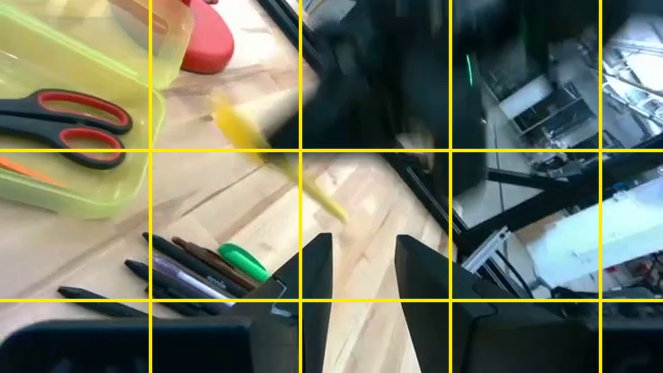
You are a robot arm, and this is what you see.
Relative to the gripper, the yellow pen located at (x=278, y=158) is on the left.
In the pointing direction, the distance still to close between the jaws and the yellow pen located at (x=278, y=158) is 107 millimeters.
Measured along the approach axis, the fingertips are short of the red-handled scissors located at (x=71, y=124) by 175 millimeters.
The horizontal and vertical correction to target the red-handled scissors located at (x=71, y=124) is 225 millimeters to the left and 13 millimeters up.
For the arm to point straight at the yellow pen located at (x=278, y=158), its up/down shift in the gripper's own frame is 3 millimeters up.
